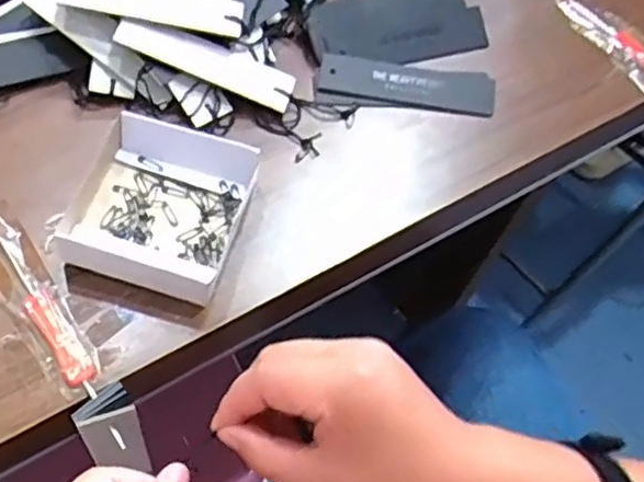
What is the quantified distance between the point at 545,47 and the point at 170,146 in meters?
0.33

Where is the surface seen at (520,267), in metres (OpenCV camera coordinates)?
(0.337, 0.051, 1.283)

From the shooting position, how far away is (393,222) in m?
0.59

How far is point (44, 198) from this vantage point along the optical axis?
43.2cm

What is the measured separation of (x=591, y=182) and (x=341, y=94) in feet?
3.60

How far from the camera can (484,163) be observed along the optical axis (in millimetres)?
605

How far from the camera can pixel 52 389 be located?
365mm

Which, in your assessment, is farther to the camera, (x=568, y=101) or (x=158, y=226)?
(x=568, y=101)

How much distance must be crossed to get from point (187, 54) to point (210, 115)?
1.77 inches

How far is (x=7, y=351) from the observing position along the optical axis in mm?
375

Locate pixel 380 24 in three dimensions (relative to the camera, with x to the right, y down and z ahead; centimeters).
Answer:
(4.0, -16.2, 55.8)

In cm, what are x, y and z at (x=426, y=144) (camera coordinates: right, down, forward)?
(7.5, -7.1, 55.2)

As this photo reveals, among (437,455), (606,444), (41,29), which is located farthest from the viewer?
(41,29)

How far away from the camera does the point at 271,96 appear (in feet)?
1.64

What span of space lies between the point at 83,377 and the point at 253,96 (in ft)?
0.76

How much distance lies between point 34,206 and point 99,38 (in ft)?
0.44

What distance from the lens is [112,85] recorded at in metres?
0.49

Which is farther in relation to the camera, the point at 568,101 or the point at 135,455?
the point at 568,101

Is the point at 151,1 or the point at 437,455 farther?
the point at 151,1

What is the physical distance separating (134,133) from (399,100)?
193 mm

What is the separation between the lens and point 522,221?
1252 millimetres

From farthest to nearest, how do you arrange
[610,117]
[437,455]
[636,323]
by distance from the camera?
[636,323], [610,117], [437,455]

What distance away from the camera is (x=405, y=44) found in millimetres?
554
